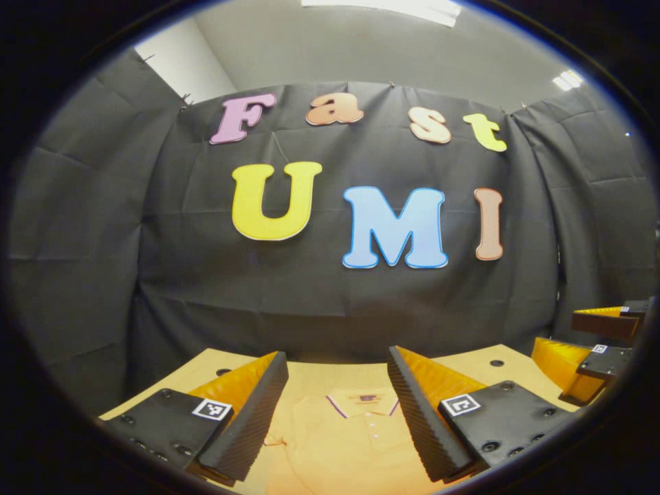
Of the spot at pixel [246, 291] and the spot at pixel [318, 372], the one farther from the camera is the spot at pixel [246, 291].
The vector from the spot at pixel [406, 305] to the table at pixel [208, 366] has a length of 712 millimeters.
The z-distance from the camera to the table at pixel [208, 366] is 531 millimeters.
